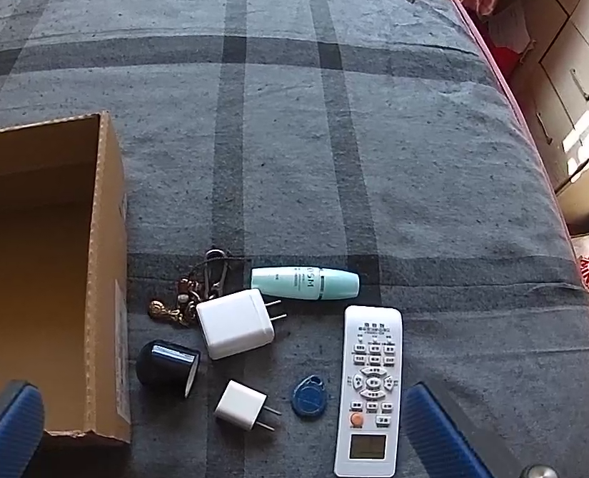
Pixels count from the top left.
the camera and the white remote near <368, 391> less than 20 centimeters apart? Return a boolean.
False
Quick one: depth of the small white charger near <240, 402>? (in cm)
29.4
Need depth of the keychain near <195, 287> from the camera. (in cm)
34.9
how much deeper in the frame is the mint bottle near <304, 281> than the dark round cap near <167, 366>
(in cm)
5.9
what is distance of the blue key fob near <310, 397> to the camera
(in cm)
32.0
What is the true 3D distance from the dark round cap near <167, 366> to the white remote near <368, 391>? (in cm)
15.0
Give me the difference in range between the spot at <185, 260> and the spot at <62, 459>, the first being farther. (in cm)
9.6
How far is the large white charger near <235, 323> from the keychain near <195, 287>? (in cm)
5.2
